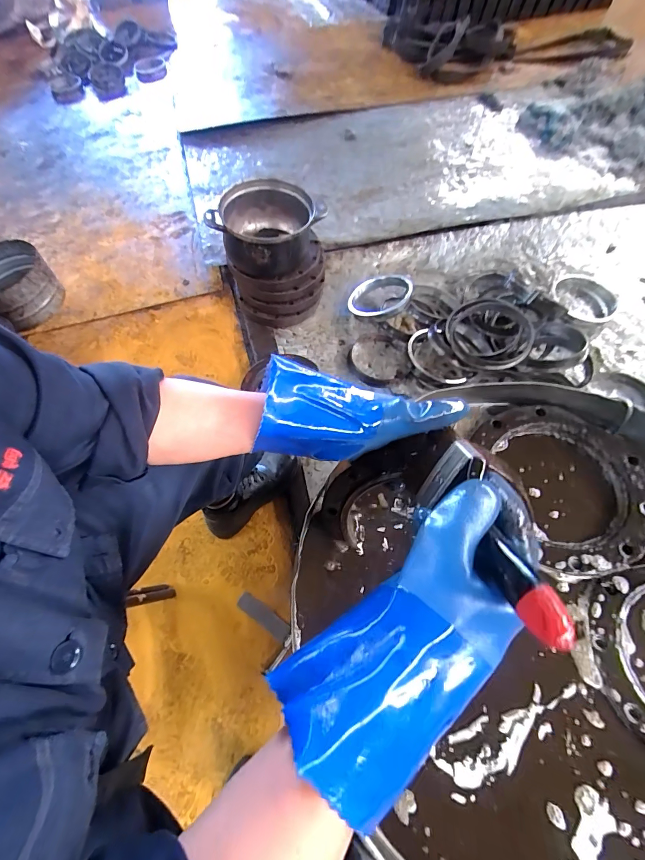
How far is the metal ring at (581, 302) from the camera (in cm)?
100.5
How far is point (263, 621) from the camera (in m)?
0.76
